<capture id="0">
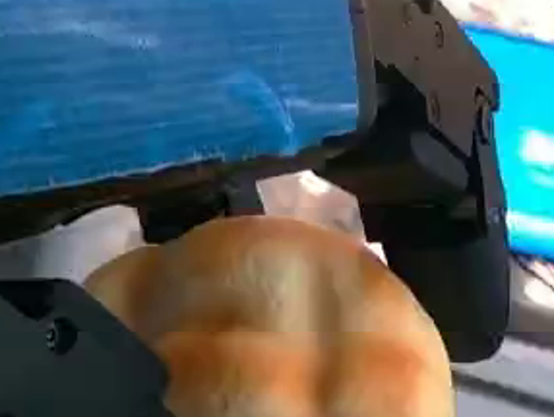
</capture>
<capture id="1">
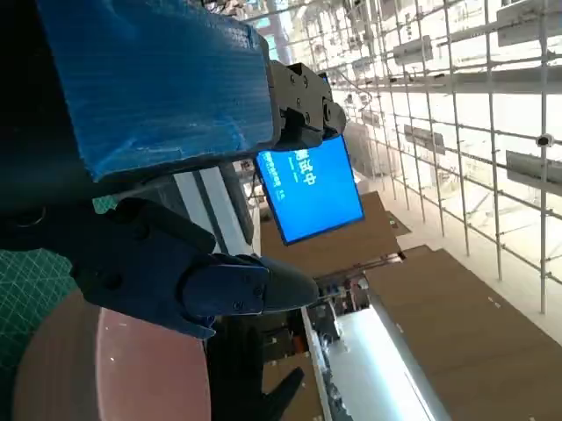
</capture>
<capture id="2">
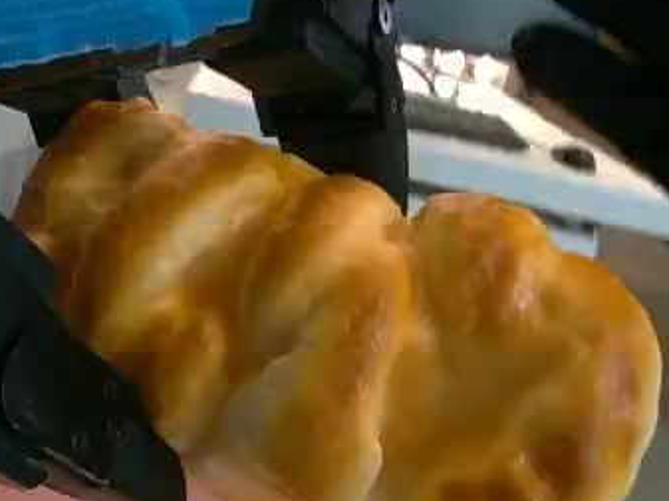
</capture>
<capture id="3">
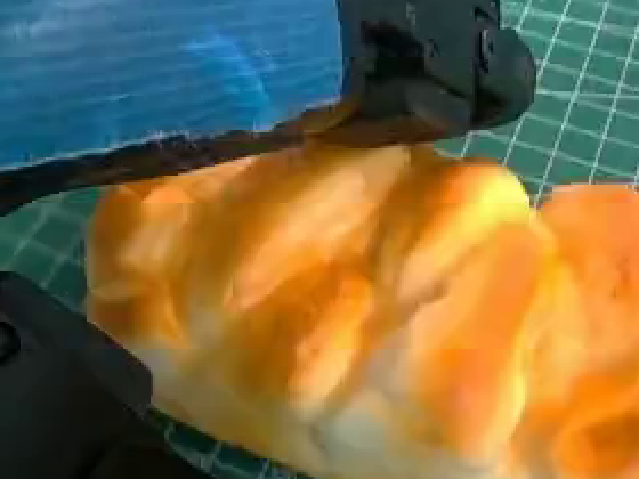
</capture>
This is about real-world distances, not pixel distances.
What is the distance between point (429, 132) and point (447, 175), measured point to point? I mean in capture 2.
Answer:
A string stretched from point (429, 132) to point (447, 175) would measure 9.4 cm.
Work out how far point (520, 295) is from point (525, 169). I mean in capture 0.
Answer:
The segment joining point (520, 295) and point (525, 169) has a length of 24.0 cm.
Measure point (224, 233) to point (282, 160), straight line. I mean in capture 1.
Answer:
Measured point to point, point (224, 233) and point (282, 160) are 35.3 cm apart.
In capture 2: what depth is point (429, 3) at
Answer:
Point (429, 3) appears at a camera distance of 118.0 cm.
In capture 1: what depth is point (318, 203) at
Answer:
Seen from the camera, point (318, 203) lies at a depth of 135.2 cm.
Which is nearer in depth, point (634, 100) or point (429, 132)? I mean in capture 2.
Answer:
Out of point (634, 100) and point (429, 132), closest to the camera is point (634, 100).
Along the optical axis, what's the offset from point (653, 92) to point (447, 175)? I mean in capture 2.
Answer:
Along the optical axis, point (447, 175) is offset behind point (653, 92) by 92.8 cm.
